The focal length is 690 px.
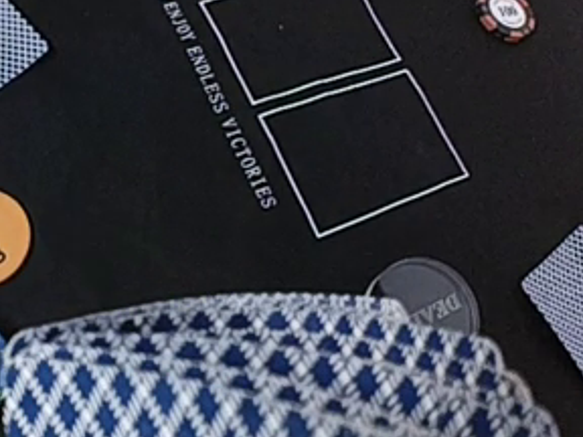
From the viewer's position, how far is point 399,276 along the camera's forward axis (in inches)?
13.21

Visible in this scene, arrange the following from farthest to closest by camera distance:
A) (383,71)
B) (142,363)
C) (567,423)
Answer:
(383,71), (567,423), (142,363)

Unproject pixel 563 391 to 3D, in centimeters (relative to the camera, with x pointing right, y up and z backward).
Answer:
(14.5, -8.8, -33.7)

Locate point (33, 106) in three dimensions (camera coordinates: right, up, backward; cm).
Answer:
(-12.8, 5.7, -32.5)

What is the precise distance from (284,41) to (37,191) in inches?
6.13

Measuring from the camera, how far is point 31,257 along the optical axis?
0.299 meters

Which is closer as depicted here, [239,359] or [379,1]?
[239,359]

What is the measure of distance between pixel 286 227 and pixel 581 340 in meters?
0.172

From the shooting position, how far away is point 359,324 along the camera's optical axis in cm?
7.5

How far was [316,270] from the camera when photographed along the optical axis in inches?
12.94

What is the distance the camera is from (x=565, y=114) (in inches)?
15.79

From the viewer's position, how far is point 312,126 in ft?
1.167

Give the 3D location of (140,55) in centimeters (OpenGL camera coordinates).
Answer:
(-7.8, 8.6, -34.8)

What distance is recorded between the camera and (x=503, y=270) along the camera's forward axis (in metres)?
0.352

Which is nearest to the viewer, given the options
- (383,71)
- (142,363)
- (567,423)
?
(142,363)

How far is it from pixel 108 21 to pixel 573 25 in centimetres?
30.1

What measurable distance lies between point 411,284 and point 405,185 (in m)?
0.054

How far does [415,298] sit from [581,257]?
4.29 inches

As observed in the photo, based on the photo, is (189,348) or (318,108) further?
(318,108)

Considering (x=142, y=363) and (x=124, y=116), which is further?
(x=124, y=116)

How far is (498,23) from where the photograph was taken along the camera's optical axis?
408 mm

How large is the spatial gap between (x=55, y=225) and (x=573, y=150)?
29.6 centimetres

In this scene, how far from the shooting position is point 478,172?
0.370 meters
